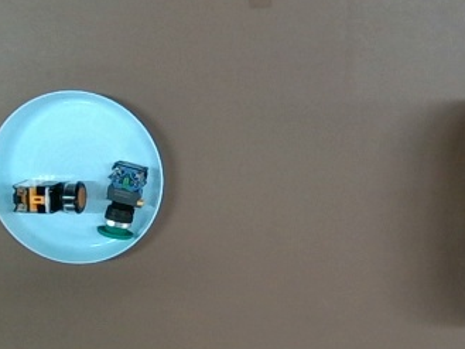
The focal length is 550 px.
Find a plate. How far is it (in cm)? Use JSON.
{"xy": [72, 123], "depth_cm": 58.3}
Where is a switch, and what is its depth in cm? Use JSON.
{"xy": [50, 198], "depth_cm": 55.7}
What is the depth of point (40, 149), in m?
0.587
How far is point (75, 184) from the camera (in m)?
0.567
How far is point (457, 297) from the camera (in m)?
0.616
